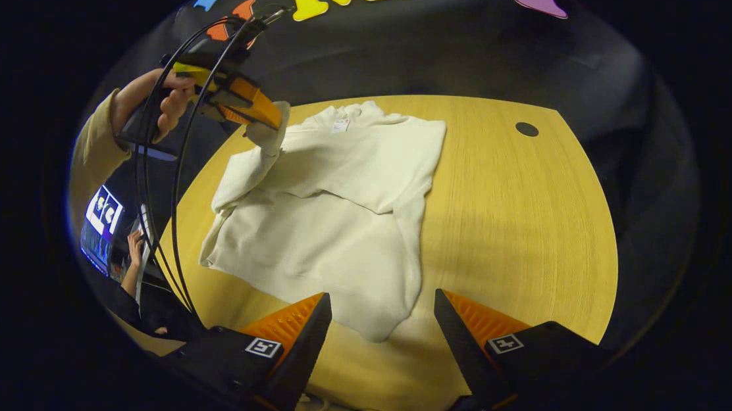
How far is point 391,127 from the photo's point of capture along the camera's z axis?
0.424 meters

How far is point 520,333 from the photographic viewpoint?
6.0 cm

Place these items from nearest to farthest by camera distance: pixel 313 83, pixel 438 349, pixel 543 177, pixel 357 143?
1. pixel 438 349
2. pixel 543 177
3. pixel 357 143
4. pixel 313 83

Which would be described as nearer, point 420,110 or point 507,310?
point 507,310

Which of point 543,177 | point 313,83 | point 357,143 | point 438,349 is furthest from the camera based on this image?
point 313,83

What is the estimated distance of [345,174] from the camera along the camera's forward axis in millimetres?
356

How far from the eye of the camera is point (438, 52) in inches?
14.80

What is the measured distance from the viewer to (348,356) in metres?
0.195

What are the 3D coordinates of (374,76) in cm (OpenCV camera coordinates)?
(1.8, -42.2, 50.3)

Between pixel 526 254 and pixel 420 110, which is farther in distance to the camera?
pixel 420 110

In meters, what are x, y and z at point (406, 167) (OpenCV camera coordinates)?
(0.065, -0.070, 0.329)

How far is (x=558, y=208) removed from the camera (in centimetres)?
22.4

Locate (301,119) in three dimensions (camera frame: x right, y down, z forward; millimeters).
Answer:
(-210, -306, 593)

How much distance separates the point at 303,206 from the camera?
33.5 centimetres

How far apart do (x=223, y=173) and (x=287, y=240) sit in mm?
446

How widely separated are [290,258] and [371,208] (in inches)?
5.72

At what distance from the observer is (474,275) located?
0.713 ft

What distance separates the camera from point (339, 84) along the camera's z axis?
0.558 meters

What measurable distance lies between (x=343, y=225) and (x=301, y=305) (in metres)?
0.182

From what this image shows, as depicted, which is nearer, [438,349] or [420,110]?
[438,349]

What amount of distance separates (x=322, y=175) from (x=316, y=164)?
0.049 meters

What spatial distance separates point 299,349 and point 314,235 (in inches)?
9.02

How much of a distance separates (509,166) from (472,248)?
0.603 feet
